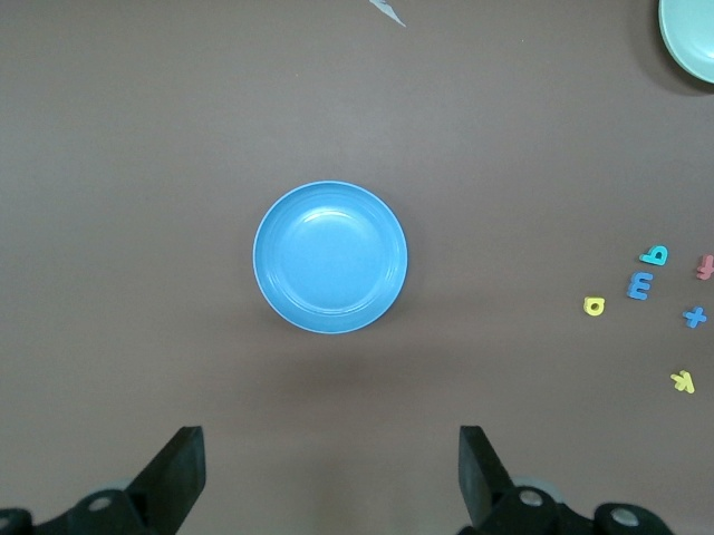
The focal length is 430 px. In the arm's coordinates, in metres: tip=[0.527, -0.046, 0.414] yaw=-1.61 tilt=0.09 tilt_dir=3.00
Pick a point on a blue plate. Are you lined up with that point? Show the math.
Blue plate: at (330, 258)
Where the gripper would land: (355, 262)
Error right in the picture ~ -0.032 m
Error up in the picture ~ 0.007 m
Picture right, in the arm's axes = (cos(yaw), sin(yaw)) = (cos(-1.61), sin(-1.61)) = (-0.039, -0.999)
Picture up, in the arm's axes = (-sin(yaw), cos(yaw)) = (0.999, -0.039)
Move = error right * picture right + error up * picture up = -0.032 * (-0.039, -0.999) + 0.007 * (0.999, -0.039) = (0.008, 0.032) m
Goal = tip + move = (0.527, -0.046) + (0.008, 0.032) = (0.535, -0.014) m
Length of the move = sqrt(0.008**2 + 0.032**2) = 0.033 m
Lined up (within 0.02 m)? 0.033 >= 0.02, so no
